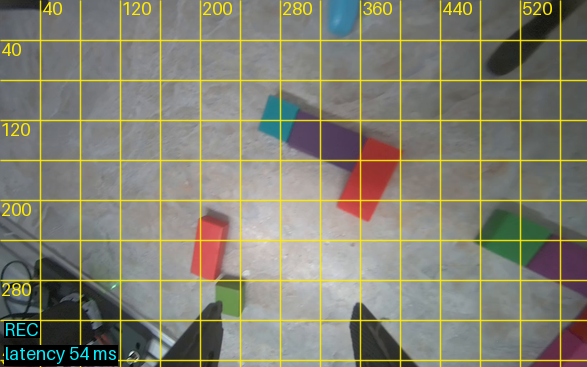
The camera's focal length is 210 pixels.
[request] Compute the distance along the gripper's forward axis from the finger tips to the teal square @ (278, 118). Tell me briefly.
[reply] Roughly 12.7cm ahead of the tips.
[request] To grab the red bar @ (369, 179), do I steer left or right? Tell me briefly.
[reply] Right!
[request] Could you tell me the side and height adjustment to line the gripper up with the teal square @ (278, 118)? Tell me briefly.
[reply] 0.8cm left and 6.1cm up should do it.
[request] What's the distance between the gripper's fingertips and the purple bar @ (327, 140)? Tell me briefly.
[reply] Around 12.6cm to the purple bar @ (327, 140).
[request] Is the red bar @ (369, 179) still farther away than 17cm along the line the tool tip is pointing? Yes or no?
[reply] no
